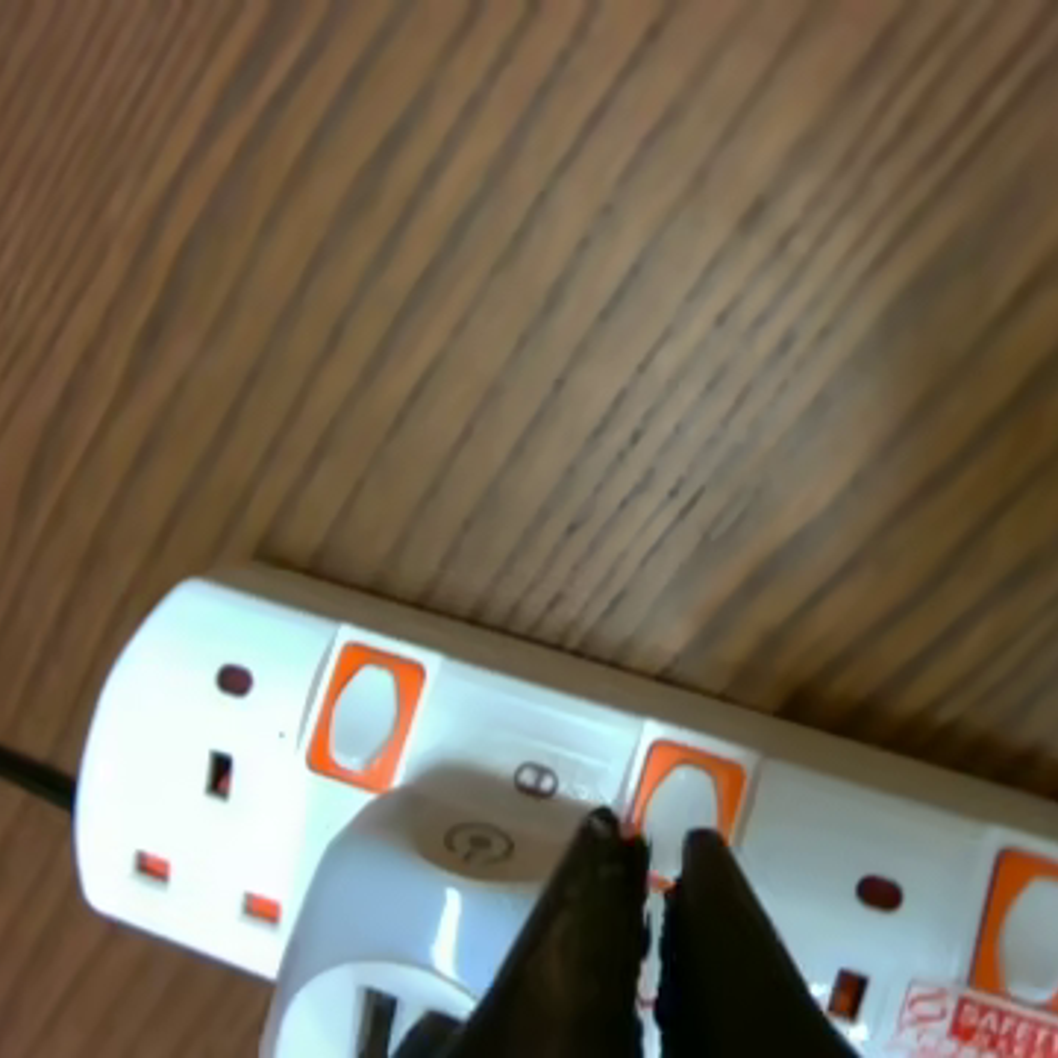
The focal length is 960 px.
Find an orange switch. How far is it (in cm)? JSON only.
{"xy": [1044, 912], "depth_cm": 13.6}
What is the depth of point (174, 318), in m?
0.18
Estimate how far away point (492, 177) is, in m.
0.16
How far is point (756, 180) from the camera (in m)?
0.15
